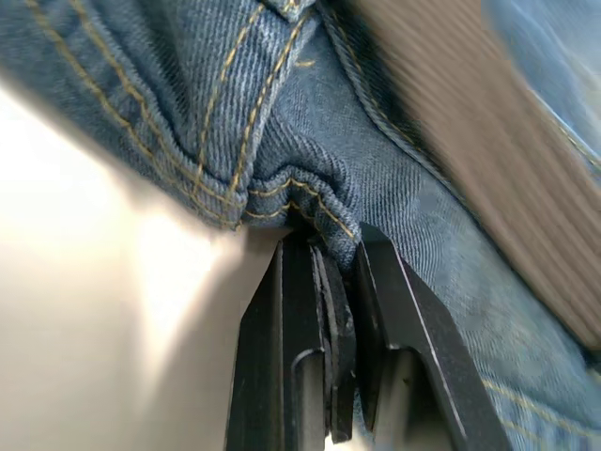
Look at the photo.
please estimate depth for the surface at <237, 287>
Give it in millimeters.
Somewhere near 88 millimeters.

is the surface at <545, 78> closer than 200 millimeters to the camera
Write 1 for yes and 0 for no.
1

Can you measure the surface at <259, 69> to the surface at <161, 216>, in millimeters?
38 millimeters

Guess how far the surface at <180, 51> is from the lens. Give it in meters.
0.066 meters from the camera.

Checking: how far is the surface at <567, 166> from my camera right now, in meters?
The camera is 0.113 meters from the surface at <567, 166>.

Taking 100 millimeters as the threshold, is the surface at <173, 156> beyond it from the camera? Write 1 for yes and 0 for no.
0

